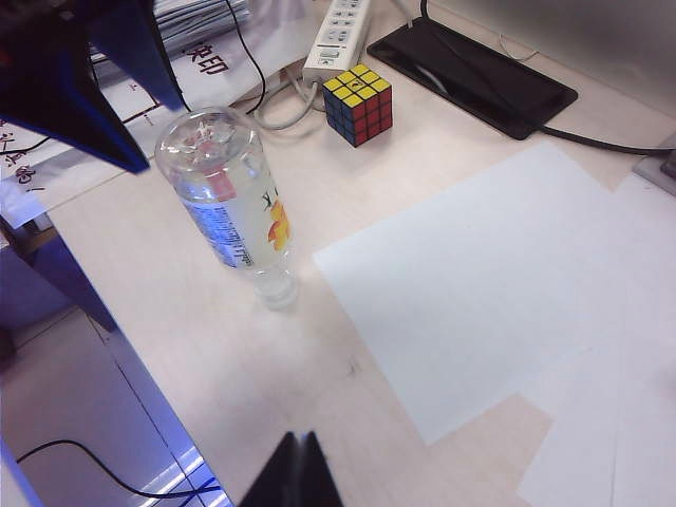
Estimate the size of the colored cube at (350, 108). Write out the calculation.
True span ≈ 8.9 cm
Endpoints: (327, 121), (391, 87)
Span in the image = √((391 - 327)² + (121 - 87)²) = 72 px
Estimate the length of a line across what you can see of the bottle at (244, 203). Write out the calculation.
True span ≈ 6.0 cm
Endpoints: (202, 231), (274, 184)
Span in the image = √((274 - 202)² + (231 - 184)²) = 86 px
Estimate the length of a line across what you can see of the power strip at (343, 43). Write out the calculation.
True span ≈ 6.1 cm
Endpoints: (318, 33), (360, 51)
Span in the image = √((360 - 318)² + (51 - 33)²) = 46 px
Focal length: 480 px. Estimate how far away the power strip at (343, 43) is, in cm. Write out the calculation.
Distance = focal length × true span / span in the image = 480 × 6.1 / 46 = 63.7 cm
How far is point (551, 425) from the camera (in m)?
0.37
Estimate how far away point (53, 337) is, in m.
1.34
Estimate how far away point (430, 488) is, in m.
0.36
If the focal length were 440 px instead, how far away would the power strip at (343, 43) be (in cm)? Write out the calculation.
Distance = focal length × true span / span in the image = 440 × 6.1 / 46 = 58.3 cm
